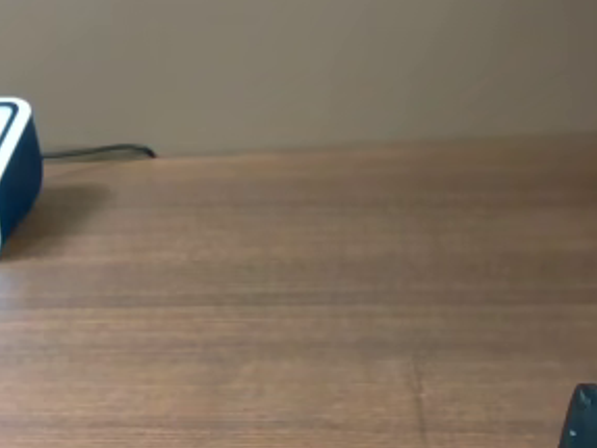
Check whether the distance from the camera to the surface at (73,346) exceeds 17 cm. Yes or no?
Yes.

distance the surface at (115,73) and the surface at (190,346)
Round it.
31 cm.

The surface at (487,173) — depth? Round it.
57 cm.

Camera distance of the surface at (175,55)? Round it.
59 cm.

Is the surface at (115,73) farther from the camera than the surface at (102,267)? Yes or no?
Yes.

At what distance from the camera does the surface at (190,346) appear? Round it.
40 cm.

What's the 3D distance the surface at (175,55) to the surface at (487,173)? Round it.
29 cm.

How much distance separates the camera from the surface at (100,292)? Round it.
45 cm.

